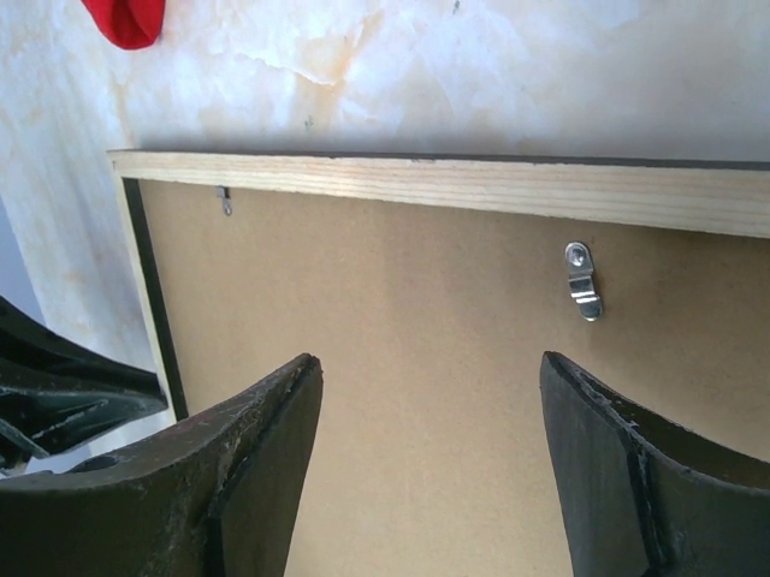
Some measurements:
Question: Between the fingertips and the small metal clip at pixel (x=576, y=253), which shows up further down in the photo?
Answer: The fingertips are further down in the photo.

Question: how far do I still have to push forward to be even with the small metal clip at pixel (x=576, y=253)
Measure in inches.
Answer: Around 1.1 in forward.

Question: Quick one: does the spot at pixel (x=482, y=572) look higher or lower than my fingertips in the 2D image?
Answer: In the 2D image, the spot at pixel (x=482, y=572) appears lower than the fingertips.

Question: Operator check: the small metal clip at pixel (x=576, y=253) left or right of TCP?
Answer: I'm going with right.

